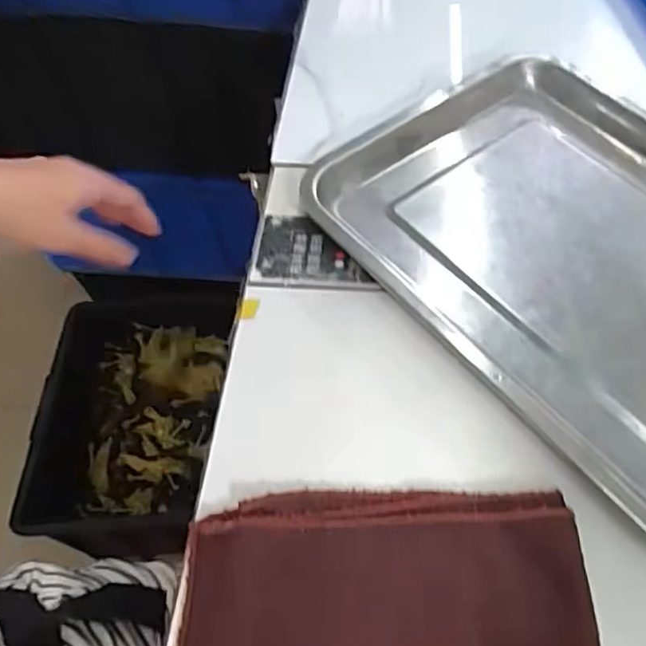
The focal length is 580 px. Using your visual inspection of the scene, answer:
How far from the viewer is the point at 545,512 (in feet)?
0.913

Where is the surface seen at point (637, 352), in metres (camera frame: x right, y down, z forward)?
(0.195, 0.019, 0.335)

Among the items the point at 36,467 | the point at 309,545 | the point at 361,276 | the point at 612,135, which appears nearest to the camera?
the point at 309,545

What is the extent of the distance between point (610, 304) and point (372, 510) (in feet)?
0.659

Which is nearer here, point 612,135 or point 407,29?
point 612,135

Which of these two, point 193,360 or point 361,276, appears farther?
point 193,360

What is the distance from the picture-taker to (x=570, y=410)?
0.318 m

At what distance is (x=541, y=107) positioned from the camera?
0.463 meters

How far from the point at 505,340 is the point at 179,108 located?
57.8 cm

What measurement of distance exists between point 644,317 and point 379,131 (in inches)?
9.03

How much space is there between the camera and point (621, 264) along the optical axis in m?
0.371

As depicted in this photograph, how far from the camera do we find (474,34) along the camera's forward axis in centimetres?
71.0

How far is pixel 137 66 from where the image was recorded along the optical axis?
0.742m

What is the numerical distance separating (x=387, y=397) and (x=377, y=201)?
16.0 cm

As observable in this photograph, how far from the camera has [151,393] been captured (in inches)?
39.32

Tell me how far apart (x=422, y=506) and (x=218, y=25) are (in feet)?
2.016

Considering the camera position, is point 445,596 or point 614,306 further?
point 614,306

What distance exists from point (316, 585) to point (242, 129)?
63.1cm

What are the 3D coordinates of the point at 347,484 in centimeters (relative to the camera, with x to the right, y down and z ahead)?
(1.5, 8.8, 31.1)

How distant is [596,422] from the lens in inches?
12.28

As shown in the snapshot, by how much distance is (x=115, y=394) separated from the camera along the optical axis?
101.7 cm

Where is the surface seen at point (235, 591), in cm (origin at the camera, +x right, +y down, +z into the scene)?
(-3.9, 12.8, 27.9)

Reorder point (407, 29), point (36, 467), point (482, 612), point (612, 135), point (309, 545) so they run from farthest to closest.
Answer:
point (36, 467)
point (407, 29)
point (612, 135)
point (309, 545)
point (482, 612)
